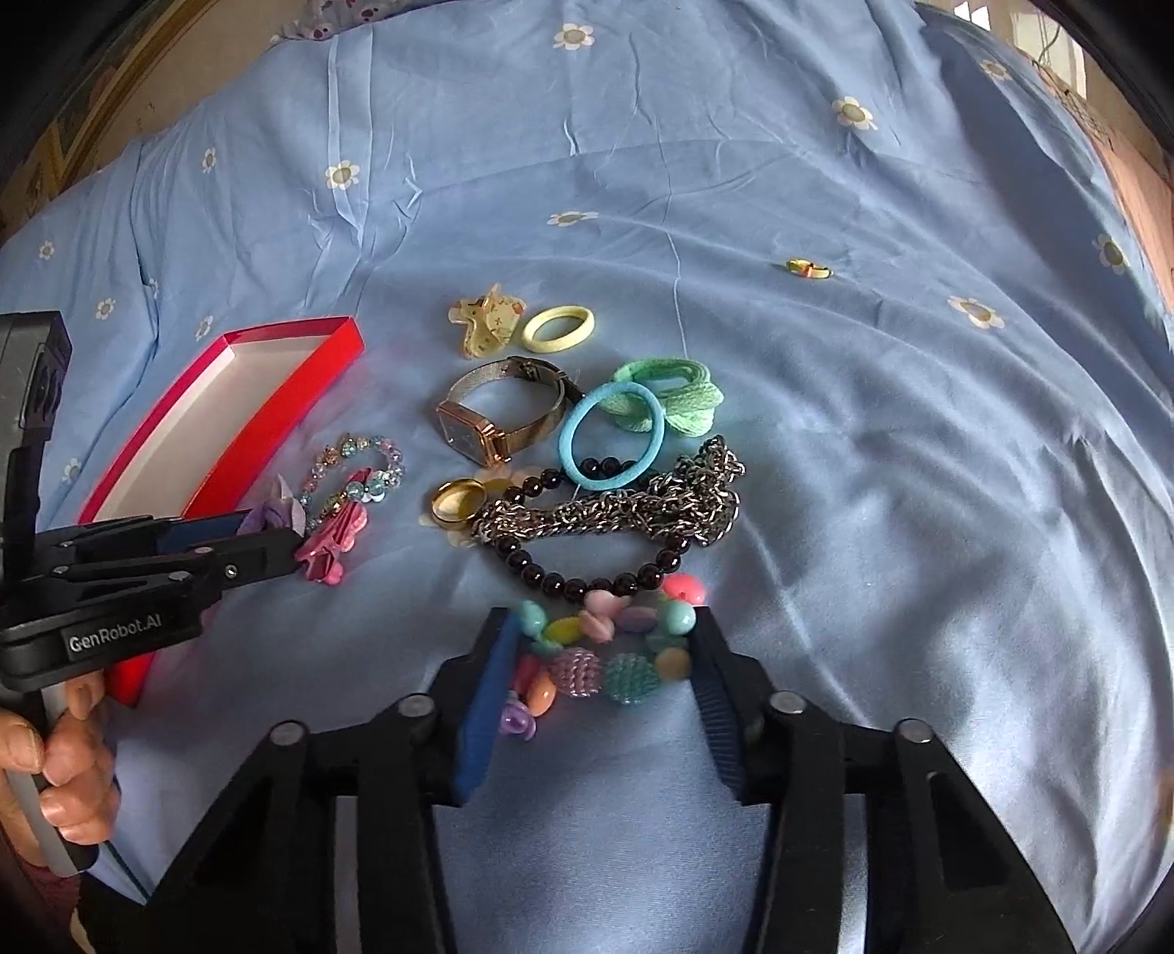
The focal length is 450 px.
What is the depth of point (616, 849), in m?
0.079
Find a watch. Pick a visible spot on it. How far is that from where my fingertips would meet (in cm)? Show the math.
Where the fingertips would meet: at (600, 627), depth ≈ 12.9 cm
Watch: at (470, 432), depth ≈ 17.4 cm
Ahead = object depth - fingertip depth = 17.4 - 12.9 = 4.5 cm
Right of the fingertips ≈ -5.2 cm
Down from the fingertips ≈ -6.5 cm
Total distance = √(ahead² + right² + down²) = √(4.5² + (-5.2)² + (-6.5)²) = 9.5 cm
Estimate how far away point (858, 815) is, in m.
0.072
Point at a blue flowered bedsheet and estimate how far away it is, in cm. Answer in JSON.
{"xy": [947, 419], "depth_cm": 14.5}
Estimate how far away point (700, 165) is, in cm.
33.7
